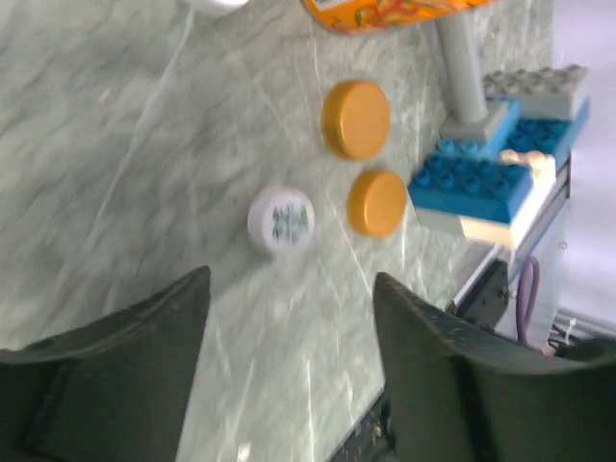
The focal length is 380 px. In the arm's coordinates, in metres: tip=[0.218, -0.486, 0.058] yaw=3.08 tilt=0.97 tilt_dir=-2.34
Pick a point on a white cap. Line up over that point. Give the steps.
White cap: pixel (281, 216)
Going straight down, the gripper lands at: (245, 261)
Gap right in the picture ≈ 0.013 m
Gap up in the picture ≈ 0.021 m
Picture right, in the arm's axes = (cos(yaw), sin(yaw)) = (cos(3.08), sin(3.08)) = (-0.998, 0.062)
Picture up, in the arm's axes = (-sin(yaw), cos(yaw)) = (-0.062, -0.998)
Move = gap right · picture right + gap up · picture up = 0.013 · (-0.998, 0.062) + 0.021 · (-0.062, -0.998) = (-0.014, -0.020) m
Target = tip + move = (0.218, -0.486) + (-0.014, -0.020) = (0.204, -0.506) m
Distance to move = √((-0.014)² + (-0.020)²) = 0.024 m
Lined up to begin with (within 0.02 m)? 0.024 ≥ 0.02, so no
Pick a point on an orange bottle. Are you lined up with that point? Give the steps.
Orange bottle: pixel (347, 16)
Going straight down, the gripper lands at: (245, 261)
Gap right in the picture ≈ 0.036 m
Gap up in the picture ≈ 0.104 m
Picture right, in the arm's axes = (cos(yaw), sin(yaw)) = (cos(3.08), sin(3.08)) = (-0.998, 0.062)
Picture up, in the arm's axes = (-sin(yaw), cos(yaw)) = (-0.062, -0.998)
Move = gap right · picture right + gap up · picture up = 0.036 · (-0.998, 0.062) + 0.104 · (-0.062, -0.998) = (-0.042, -0.102) m
Target = tip + move = (0.218, -0.486) + (-0.042, -0.102) = (0.176, -0.588) m
Distance to move = √((-0.042)² + (-0.102)²) = 0.110 m
Lined up (within 0.02 m)? 0.110 ≥ 0.02, so no
